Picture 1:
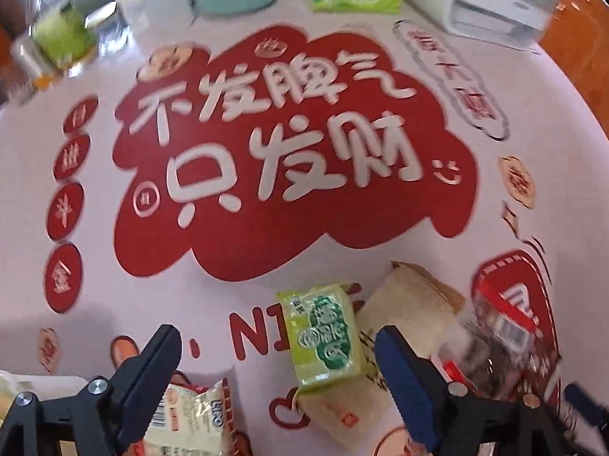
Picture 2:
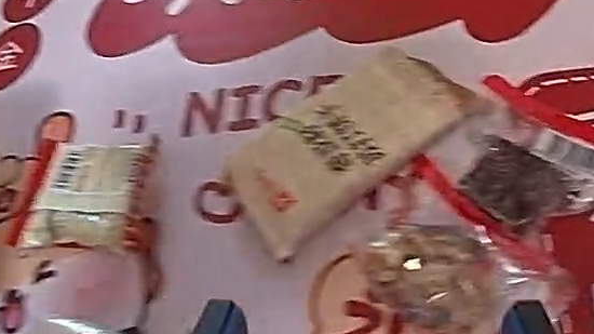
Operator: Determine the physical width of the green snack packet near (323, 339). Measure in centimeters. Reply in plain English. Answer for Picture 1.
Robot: That'd be about 3.9 cm.
